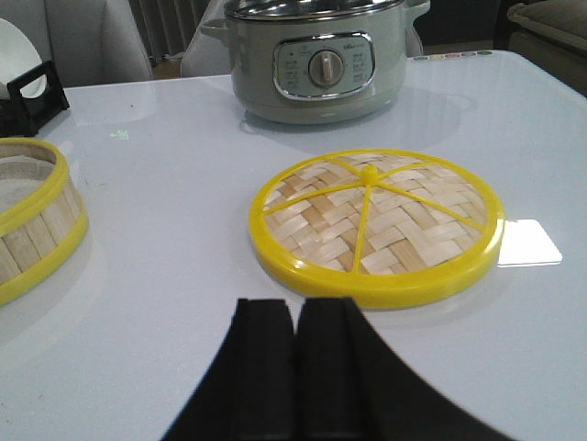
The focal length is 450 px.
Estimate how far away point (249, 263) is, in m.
0.383
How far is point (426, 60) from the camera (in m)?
0.810
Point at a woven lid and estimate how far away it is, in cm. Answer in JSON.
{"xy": [377, 225], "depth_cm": 35.3}
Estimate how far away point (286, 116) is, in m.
0.575
